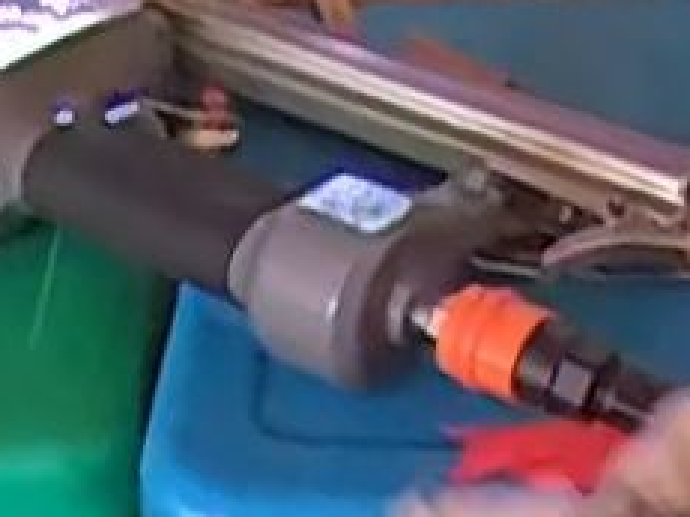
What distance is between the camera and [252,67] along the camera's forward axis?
59.8cm

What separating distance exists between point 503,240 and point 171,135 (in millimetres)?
110

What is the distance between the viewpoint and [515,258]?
1.741 ft

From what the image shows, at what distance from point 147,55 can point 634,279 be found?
18.2cm

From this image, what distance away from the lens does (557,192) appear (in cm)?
52.6

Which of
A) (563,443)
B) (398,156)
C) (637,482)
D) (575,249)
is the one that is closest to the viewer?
(637,482)

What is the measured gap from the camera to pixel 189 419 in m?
0.48

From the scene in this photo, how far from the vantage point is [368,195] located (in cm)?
48.1

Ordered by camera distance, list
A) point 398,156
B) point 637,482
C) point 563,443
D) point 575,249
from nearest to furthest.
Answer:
point 637,482 → point 563,443 → point 575,249 → point 398,156

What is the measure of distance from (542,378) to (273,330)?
77 mm

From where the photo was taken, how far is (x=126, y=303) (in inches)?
20.76

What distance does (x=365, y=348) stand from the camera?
0.47 metres

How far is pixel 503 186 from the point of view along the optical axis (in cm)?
52.3

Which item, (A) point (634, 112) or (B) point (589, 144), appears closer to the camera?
(B) point (589, 144)

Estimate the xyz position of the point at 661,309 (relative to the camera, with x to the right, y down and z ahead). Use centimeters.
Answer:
(8.9, 1.4, 51.1)

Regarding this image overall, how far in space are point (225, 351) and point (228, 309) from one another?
0.48 inches

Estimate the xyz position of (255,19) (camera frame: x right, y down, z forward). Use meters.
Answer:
(-0.031, -0.081, 0.615)

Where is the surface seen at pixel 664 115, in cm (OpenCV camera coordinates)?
(10.4, -4.7, 59.1)

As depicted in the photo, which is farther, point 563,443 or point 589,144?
point 589,144

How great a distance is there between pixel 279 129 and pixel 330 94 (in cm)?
2.0

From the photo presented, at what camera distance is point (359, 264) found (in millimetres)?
469

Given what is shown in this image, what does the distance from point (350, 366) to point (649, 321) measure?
0.09m

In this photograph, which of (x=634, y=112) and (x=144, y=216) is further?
(x=634, y=112)
